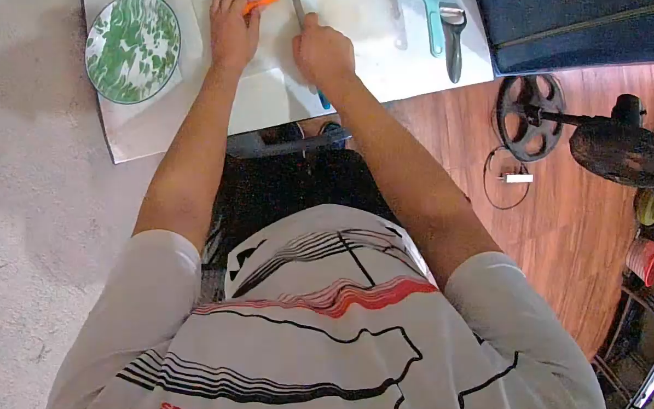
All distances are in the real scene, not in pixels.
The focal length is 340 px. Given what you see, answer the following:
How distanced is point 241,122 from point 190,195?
0.827 ft

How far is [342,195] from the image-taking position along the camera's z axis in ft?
1.947

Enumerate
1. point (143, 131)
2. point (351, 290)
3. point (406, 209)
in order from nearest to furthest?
point (351, 290) → point (406, 209) → point (143, 131)

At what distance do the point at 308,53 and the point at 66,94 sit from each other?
473 millimetres

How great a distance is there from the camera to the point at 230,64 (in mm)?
462

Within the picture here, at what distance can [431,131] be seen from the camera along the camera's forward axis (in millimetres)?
1436

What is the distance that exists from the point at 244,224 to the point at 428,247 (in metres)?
0.340

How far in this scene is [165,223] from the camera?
33.0 centimetres

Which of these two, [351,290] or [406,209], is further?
[406,209]

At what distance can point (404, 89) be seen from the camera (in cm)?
57.8

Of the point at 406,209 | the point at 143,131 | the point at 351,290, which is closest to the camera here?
the point at 351,290

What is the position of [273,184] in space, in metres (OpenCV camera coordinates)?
(-0.097, -0.036, 0.601)

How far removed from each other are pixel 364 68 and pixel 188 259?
0.437 metres

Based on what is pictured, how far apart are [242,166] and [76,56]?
16.78 inches

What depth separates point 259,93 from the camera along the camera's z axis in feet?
1.811

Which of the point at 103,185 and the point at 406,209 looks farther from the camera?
the point at 103,185

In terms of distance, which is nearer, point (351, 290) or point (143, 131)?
point (351, 290)

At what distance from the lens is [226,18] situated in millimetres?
453

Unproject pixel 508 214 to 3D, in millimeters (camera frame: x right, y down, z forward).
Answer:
(953, 87, 1577)

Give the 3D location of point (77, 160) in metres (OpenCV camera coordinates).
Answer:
(-0.471, -0.069, 0.508)

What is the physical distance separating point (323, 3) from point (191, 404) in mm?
593

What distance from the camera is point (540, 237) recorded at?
1.605 m

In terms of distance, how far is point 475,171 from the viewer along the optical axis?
1.499 meters
